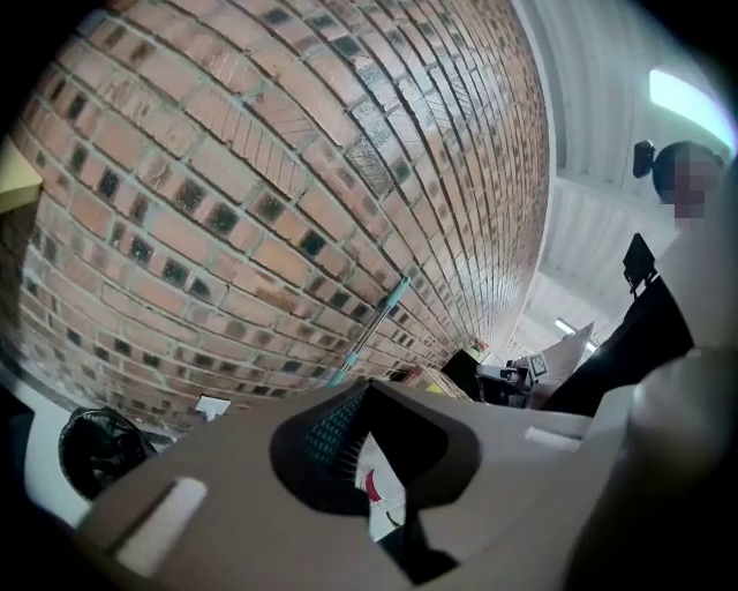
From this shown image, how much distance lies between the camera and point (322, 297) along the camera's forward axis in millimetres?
384

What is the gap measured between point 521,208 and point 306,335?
1.197m

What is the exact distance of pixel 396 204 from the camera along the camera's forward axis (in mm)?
358

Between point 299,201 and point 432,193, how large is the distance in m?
0.325

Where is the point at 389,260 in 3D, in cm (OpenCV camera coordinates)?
(5.3, -8.8, 42.9)

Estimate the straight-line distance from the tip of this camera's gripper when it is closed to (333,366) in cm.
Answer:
47.5

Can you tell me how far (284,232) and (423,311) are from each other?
53.8 centimetres

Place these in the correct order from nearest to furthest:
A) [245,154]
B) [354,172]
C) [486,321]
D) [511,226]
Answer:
[245,154], [354,172], [511,226], [486,321]

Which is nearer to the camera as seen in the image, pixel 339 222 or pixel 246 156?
pixel 246 156

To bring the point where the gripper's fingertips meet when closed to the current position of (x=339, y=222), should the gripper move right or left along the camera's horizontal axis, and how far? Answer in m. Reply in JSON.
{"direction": "left", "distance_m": 0.063}

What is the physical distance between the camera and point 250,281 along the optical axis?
11.21 inches

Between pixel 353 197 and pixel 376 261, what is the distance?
0.156 m

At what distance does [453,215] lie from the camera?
0.467 metres

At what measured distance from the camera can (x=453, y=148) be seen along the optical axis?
1.127 feet

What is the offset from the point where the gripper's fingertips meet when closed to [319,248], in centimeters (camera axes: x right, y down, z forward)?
(-10.2, -14.4, 21.6)

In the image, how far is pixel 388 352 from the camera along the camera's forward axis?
663mm

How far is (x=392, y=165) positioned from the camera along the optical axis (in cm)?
30.5

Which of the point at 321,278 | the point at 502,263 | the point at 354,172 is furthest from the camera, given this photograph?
the point at 502,263

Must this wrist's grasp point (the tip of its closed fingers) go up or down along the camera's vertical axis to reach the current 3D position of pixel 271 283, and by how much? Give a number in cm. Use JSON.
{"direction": "up", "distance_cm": 7.6}

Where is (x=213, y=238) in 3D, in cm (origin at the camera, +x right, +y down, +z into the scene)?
(-24.7, -9.2, 21.7)

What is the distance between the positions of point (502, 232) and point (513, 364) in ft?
2.144

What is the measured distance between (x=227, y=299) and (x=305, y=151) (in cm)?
29.3

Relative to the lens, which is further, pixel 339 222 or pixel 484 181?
pixel 484 181

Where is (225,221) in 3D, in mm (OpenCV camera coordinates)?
(-225, -117, 216)

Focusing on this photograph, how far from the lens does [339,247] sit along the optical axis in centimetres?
34.6

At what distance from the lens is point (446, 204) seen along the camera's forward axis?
0.432 metres

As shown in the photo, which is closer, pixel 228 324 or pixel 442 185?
pixel 228 324
